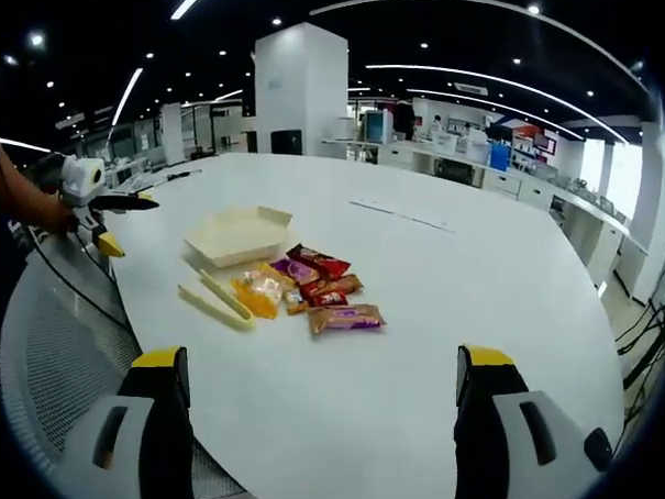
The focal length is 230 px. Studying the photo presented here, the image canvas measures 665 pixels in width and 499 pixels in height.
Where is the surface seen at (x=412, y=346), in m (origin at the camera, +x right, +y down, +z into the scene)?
(0.092, 0.110, 0.236)

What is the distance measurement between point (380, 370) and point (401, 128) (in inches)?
163.57

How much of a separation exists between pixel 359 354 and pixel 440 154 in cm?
239.5

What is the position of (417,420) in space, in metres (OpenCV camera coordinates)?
(0.079, 0.156, 0.160)

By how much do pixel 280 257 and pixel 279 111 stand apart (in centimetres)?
322.4

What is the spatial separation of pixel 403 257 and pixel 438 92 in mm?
7091

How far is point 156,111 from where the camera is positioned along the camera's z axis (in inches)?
162.95

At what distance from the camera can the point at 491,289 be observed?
0.317 meters

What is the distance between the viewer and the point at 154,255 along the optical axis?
379 mm

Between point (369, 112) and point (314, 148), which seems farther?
point (314, 148)

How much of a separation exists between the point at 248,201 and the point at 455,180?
122.99 inches

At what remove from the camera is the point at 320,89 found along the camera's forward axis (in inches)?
105.47

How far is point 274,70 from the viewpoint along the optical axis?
2575 millimetres

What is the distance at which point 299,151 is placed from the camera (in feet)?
9.425

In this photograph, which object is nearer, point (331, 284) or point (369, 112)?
point (331, 284)

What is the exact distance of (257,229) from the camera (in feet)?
1.539

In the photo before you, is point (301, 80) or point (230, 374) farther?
point (301, 80)

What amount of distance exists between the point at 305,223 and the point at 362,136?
248.6 centimetres

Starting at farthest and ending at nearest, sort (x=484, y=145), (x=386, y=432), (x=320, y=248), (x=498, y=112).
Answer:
(x=498, y=112) > (x=484, y=145) > (x=320, y=248) > (x=386, y=432)

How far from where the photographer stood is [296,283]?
0.308 meters

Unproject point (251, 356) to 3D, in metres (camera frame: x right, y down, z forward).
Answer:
(-0.087, 0.116, 0.221)

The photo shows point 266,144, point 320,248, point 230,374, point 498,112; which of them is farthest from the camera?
point 498,112

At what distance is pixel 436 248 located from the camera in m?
0.426
